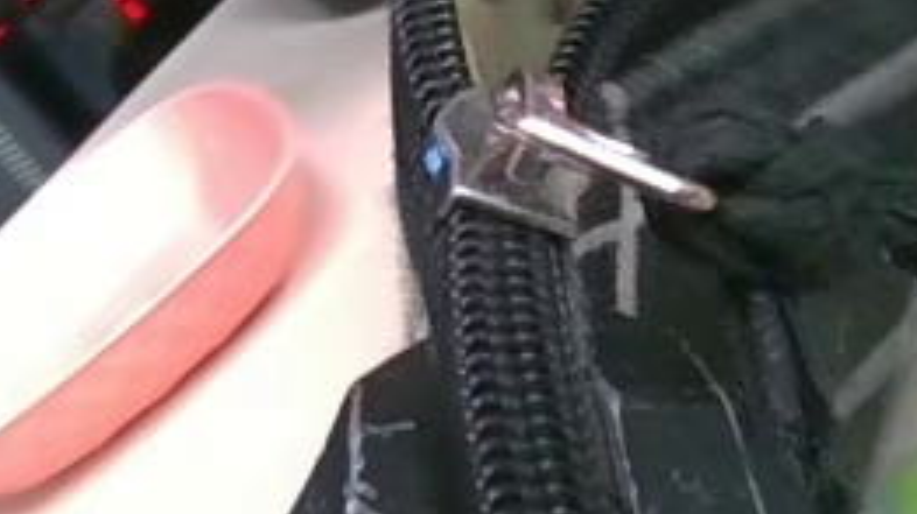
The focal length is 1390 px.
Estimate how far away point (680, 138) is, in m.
0.090
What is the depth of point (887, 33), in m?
0.117
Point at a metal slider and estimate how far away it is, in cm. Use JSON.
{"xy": [509, 155], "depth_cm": 8.0}
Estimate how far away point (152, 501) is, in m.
0.327
